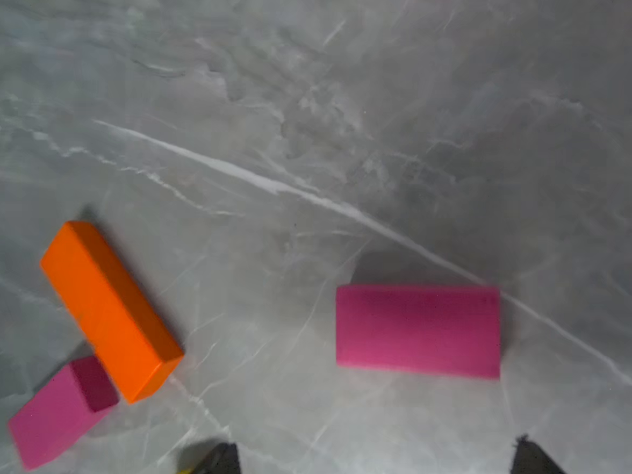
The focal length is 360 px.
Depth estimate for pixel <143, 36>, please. ~20.9 cm
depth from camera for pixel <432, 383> ~13.5 cm
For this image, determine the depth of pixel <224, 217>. ~18.2 cm
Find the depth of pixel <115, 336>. ~18.8 cm
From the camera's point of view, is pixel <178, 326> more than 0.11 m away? yep
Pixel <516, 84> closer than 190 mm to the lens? yep
